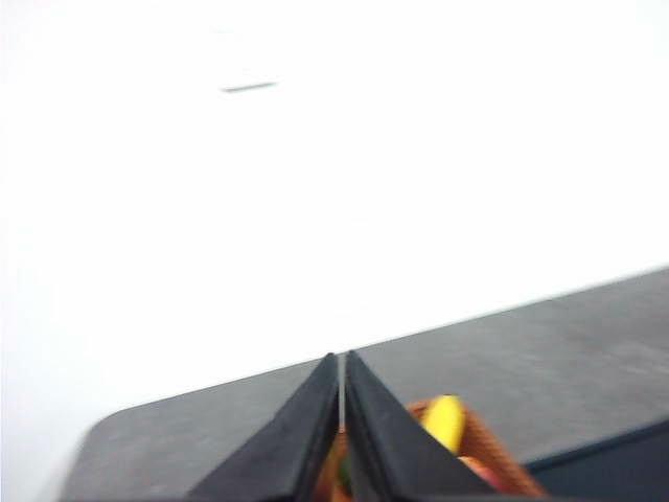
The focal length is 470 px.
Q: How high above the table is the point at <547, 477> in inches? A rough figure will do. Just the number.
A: 0
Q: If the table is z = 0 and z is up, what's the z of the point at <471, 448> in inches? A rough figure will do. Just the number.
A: 2
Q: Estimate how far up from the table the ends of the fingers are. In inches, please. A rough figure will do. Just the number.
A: 14
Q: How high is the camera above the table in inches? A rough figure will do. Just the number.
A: 17
